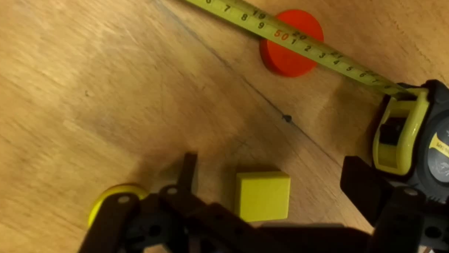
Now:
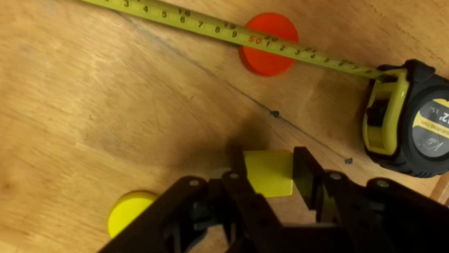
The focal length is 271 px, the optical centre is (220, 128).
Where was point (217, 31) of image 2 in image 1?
[243, 19]
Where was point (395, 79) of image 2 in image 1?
[414, 98]
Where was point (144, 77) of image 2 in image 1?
[154, 57]
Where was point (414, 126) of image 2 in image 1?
[430, 148]
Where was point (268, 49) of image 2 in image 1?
[293, 47]
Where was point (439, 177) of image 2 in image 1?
hidden
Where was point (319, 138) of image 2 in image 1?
[327, 151]
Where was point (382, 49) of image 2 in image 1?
[399, 67]
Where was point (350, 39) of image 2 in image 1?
[371, 52]
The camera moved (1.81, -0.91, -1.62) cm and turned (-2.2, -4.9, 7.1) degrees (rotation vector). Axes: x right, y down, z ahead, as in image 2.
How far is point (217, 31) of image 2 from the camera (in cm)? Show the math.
In image 1: (243, 19)
Lens distortion: small
Corrected for the turn = (243, 19) rotated by (2.2, 4.9, -7.1) degrees = (252, 2)
Parallax in x = 252 - 217 = 35 px
Pixels from centre = 252 - 220 = 32 px
Depth = (focal length * move right - pixels from centre * move ahead) / parallax = (271 * 1.81 - 32 * (-1.62)) / 35 = (490.51 - (-51.84)) / 35 = 542.35 / 35 = 15.5 cm
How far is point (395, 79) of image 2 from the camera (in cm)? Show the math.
In image 1: (414, 98)
Lens distortion: small
Corrected for the turn = (414, 98) rotated by (2.2, 4.9, -7.1) degrees = (447, 58)
Parallax in x = 447 - 395 = 52 px
Pixels from centre = 447 - 220 = 227 px
Depth = (focal length * move right - pixels from centre * move ahead) / parallax = (271 * 1.81 - 227 * (-1.62)) / 52 = (490.51 - (-367.74)) / 52 = 858.25 / 52 = 16.5 cm
